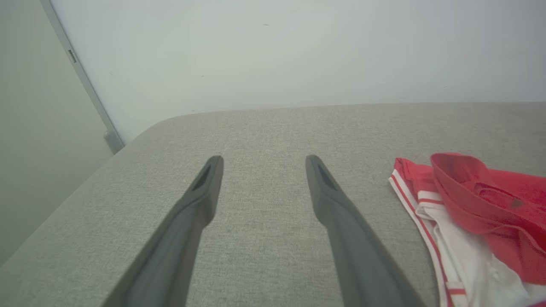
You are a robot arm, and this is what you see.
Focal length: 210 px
<question>How far off is the surface at 357,175 from whoever took this picture?
Options: 122.8 centimetres | 267.0 centimetres | 56.5 centimetres | 26.0 centimetres</question>
<answer>26.0 centimetres</answer>
<question>the depth at the surface at 241,221?
Options: 22.2 centimetres | 38.8 centimetres | 12.7 centimetres | 7.3 centimetres</question>
<answer>22.2 centimetres</answer>
<question>So how far away from us is the surface at 202,24 in this picture?
Options: 124.0 centimetres | 83.1 centimetres | 55.7 centimetres | 185.1 centimetres</question>
<answer>55.7 centimetres</answer>
<question>Give me the range from the camera to the surface at 51,161.
Options: 31.4 centimetres | 9.3 centimetres | 17.1 centimetres | 57.8 centimetres</question>
<answer>57.8 centimetres</answer>
<question>How far into the scene is the surface at 52,27, counting from the camera?
Options: 56.0 centimetres | 111.2 centimetres | 39.7 centimetres | 78.9 centimetres</question>
<answer>56.0 centimetres</answer>
<question>distance from camera to the surface at 143,143?
Options: 41.0 centimetres | 153.0 centimetres | 295.7 centimetres | 79.2 centimetres</question>
<answer>41.0 centimetres</answer>
<question>From this vantage point, how far off is the surface at 203,20?
Options: 55.1 centimetres | 27.1 centimetres</question>
<answer>55.1 centimetres</answer>
<question>How far off is the surface at 203,20 from the surface at 357,175?
Options: 230.4 centimetres | 55.6 centimetres | 113.2 centimetres | 27.3 centimetres</question>
<answer>55.6 centimetres</answer>
